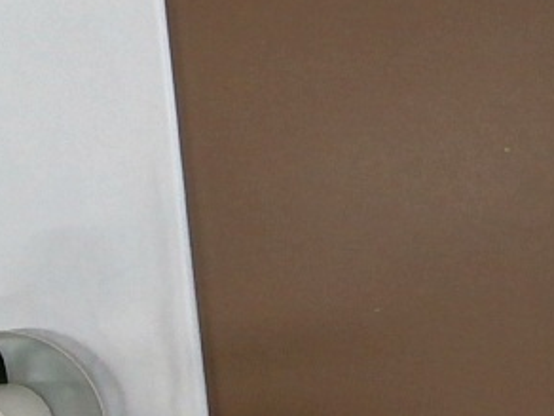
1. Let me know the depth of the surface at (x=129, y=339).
Roughly 655mm.
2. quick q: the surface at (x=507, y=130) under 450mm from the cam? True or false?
False.
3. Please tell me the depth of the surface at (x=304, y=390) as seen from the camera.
Roughly 638mm.
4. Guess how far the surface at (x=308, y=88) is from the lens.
Roughly 650mm.
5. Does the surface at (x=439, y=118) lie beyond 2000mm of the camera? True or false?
False.
